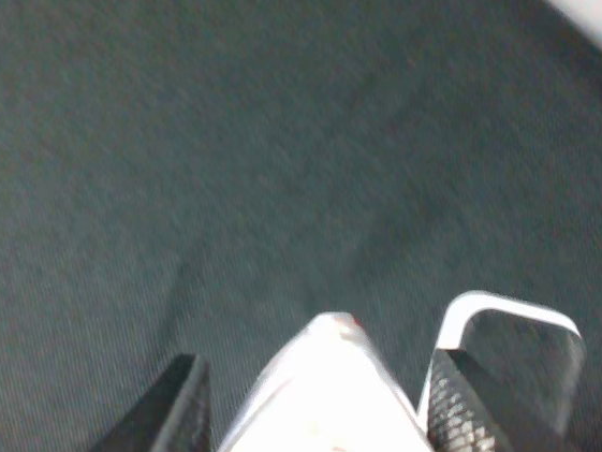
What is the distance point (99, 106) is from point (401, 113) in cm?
14.4

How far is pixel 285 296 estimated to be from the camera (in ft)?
1.019

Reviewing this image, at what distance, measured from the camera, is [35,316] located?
30.5 centimetres

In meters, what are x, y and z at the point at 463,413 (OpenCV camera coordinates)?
(0.024, 0.028, 0.096)

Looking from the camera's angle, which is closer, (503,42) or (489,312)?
(489,312)

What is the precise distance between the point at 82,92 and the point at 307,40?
109 mm

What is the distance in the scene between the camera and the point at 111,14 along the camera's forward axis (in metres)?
0.307

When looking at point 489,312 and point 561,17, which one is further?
point 561,17

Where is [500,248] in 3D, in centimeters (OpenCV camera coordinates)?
(9.6, 1.1, 31.4)

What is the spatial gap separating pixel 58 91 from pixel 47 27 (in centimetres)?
3.0

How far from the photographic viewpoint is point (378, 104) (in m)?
0.312

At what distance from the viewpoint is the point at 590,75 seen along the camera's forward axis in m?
0.316

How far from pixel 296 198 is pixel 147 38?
4.04 inches

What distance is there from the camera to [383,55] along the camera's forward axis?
0.312 m

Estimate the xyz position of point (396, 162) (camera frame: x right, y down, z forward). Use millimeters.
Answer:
(46, -30, 312)

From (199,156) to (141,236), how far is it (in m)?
0.047

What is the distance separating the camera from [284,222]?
12.21 inches

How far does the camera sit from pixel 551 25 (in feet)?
1.035

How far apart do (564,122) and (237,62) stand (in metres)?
0.159

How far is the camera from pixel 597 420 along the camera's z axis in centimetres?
31.7
